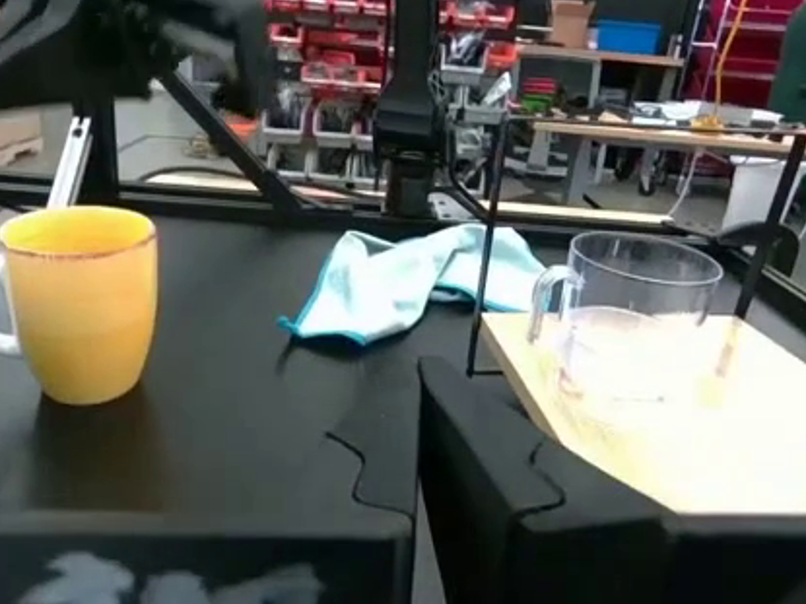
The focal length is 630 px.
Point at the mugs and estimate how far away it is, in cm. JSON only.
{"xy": [88, 302], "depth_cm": 33.9}
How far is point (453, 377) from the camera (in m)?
0.095
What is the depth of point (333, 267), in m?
0.571
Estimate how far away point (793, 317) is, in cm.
57.1
